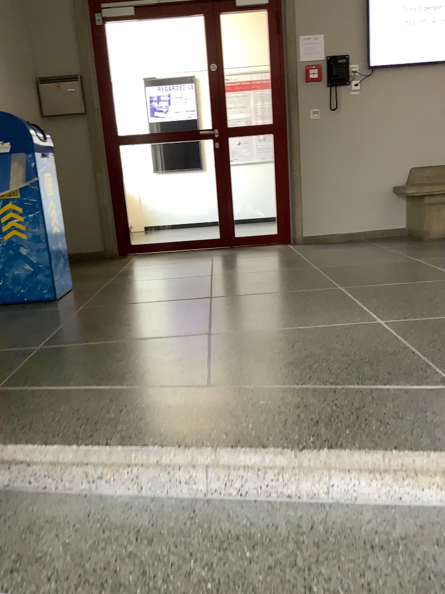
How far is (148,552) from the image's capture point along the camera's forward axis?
1102 mm

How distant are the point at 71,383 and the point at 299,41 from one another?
3817 millimetres

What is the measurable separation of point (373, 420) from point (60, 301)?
2.14 metres

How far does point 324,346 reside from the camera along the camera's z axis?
1863 millimetres

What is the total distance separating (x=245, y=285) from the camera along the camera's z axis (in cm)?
301

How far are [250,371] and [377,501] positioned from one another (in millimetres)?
593

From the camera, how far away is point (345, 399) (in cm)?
141

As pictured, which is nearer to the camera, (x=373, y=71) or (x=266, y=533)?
(x=266, y=533)

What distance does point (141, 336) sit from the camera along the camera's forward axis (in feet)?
6.99

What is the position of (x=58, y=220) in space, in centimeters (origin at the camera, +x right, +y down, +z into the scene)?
(-100, -43, 301)

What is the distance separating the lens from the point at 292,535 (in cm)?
113

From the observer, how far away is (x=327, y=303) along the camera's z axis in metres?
2.46

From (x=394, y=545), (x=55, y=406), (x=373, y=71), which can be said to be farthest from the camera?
(x=373, y=71)

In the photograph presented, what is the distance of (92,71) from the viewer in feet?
14.4

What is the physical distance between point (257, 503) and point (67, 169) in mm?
3990

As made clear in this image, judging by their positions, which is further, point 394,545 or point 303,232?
point 303,232

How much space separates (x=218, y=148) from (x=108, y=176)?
104cm

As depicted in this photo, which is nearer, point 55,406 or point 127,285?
point 55,406

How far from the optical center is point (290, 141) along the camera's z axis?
4504 millimetres

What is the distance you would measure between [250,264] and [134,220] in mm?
1604

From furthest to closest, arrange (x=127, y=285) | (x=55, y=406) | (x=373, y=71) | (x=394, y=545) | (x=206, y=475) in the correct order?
(x=373, y=71) > (x=127, y=285) > (x=55, y=406) > (x=206, y=475) > (x=394, y=545)

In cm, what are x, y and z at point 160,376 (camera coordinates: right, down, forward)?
(-21, 29, 168)

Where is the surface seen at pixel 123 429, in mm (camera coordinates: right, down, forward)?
(-265, 373, 1328)
